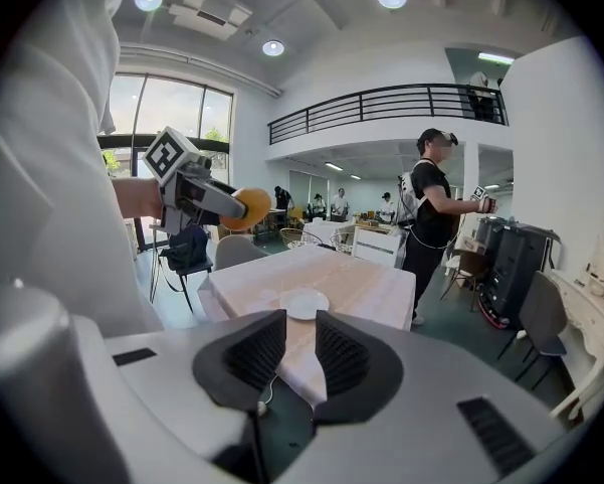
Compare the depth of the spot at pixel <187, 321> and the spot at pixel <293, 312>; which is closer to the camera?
the spot at pixel <293, 312>
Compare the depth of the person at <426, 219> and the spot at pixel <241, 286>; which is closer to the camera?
the spot at pixel <241, 286>
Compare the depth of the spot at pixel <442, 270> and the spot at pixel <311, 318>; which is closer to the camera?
the spot at pixel <311, 318>
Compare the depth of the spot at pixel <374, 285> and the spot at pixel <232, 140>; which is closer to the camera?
the spot at pixel <374, 285>
